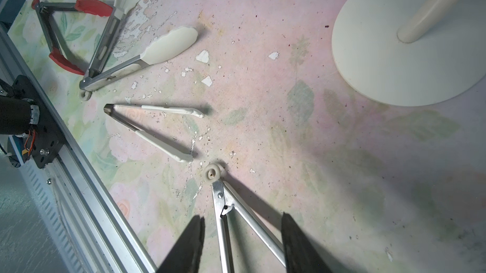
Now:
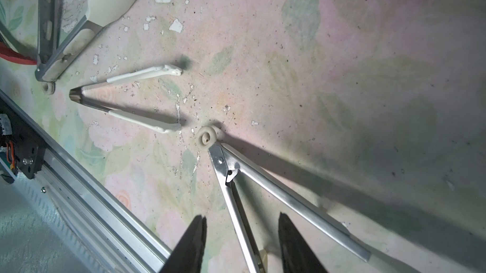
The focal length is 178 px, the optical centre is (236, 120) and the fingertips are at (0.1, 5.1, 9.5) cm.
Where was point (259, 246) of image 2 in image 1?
out of view
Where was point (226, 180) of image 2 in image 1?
[221, 213]
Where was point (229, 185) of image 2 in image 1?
[222, 217]
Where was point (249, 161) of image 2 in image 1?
[242, 201]
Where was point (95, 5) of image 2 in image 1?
[150, 51]
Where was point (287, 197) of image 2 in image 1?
[267, 238]
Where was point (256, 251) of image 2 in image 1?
out of view
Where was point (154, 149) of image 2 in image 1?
[164, 171]
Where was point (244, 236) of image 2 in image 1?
[227, 263]
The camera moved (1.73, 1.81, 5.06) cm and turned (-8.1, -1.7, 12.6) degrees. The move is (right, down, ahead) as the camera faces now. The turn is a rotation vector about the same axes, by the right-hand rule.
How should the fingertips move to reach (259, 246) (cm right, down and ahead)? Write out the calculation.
Match in image 1: out of view, so can't triangulate
Estimated depth: about 18.3 cm
Right of the camera: about 2.3 cm
Down from the camera: about 12.0 cm
Offset = (right, down, depth) - fingertips = (2.3, 12.0, 18.3) - (0.1, 5.1, 9.5) = (2.2, 6.9, 8.8) cm
Would the fingertips close on that exact spot? no
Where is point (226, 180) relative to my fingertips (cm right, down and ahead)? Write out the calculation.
Match in image 1: (221, 213)
Lens distortion: small, but non-square pixels can throw off triangulation
Estimated depth: about 16.7 cm
Right of the camera: about -1.0 cm
Down from the camera: about 5.2 cm
Offset = (right, down, depth) - fingertips = (-1.0, 5.2, 16.7) - (0.1, 5.1, 9.5) = (-1.1, 0.1, 7.2) cm
Would the fingertips close on that exact spot? no
